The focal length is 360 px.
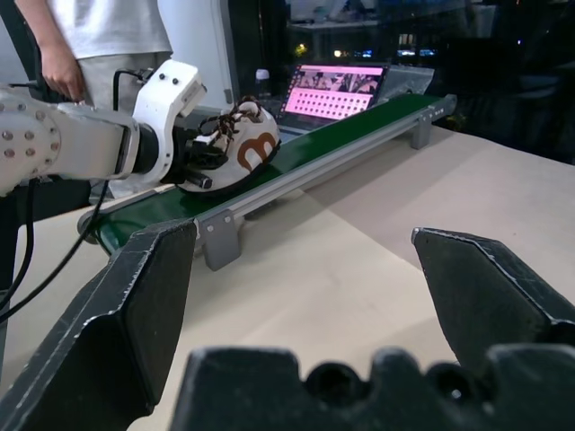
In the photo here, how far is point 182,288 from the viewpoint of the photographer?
0.087 meters

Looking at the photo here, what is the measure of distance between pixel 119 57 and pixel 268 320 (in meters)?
0.941

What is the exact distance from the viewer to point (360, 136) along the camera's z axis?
0.528 m

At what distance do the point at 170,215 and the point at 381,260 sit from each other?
0.232 metres

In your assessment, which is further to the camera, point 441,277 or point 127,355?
point 441,277

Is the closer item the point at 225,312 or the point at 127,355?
the point at 127,355

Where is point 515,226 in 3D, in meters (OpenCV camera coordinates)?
(0.279, 0.018, 0.428)

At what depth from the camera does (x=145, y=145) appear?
0.322 meters

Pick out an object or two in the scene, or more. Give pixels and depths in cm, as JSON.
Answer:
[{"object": "person", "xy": [100, 37], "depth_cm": 94.9}, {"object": "green conveyor belt", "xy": [296, 157], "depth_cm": 48.1}]

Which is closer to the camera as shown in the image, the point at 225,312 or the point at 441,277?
the point at 441,277

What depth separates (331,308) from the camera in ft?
1.121

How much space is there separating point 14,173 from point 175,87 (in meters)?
0.154

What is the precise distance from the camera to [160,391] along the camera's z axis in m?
0.069

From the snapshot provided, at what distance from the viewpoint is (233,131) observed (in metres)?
0.410

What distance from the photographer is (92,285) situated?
6.3cm

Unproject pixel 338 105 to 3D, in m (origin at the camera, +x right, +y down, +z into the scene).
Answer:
(0.141, -0.277, 0.928)

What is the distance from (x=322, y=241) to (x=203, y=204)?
147mm

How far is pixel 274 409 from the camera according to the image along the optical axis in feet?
0.138
